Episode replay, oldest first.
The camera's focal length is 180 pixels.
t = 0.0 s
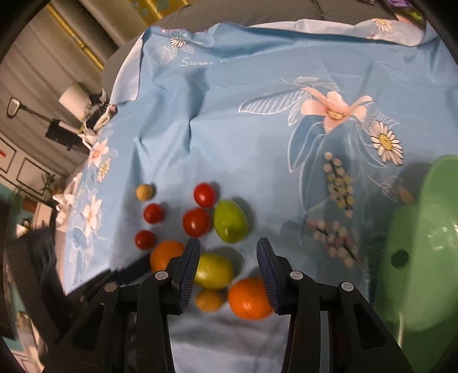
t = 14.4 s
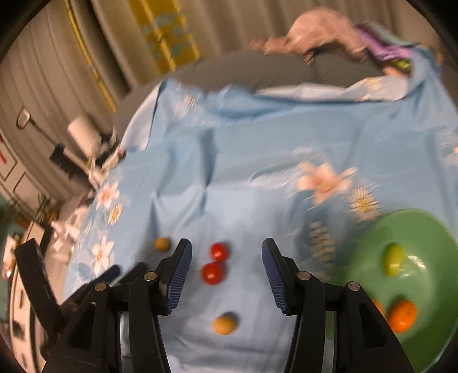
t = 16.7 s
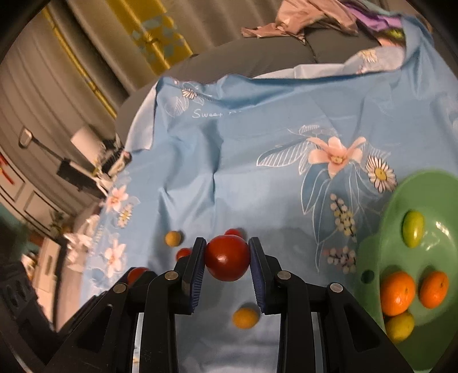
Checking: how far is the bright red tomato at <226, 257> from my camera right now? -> Approx. 4.1 inches
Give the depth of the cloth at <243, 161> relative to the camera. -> Approx. 11.7 inches
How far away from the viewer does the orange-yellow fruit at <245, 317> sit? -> Approx. 6.2 inches
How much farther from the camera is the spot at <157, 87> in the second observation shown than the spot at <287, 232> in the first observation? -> 11.5 inches
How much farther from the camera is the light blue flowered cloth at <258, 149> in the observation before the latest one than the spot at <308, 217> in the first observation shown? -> 9.1 inches
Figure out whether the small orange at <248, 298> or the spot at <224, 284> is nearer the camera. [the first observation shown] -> The small orange at <248, 298>
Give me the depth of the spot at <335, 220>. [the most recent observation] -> Approx. 6.7 inches
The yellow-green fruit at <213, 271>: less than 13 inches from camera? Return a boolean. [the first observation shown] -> True
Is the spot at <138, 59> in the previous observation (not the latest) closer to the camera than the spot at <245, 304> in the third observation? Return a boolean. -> False
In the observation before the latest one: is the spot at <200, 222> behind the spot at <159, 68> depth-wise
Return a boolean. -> False
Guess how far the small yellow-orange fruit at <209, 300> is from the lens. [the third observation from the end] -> Approx. 5.7 inches
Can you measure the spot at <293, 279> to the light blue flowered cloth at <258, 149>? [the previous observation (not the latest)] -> Approx. 13.4 inches
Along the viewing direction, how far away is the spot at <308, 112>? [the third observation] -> Approx. 13.1 inches
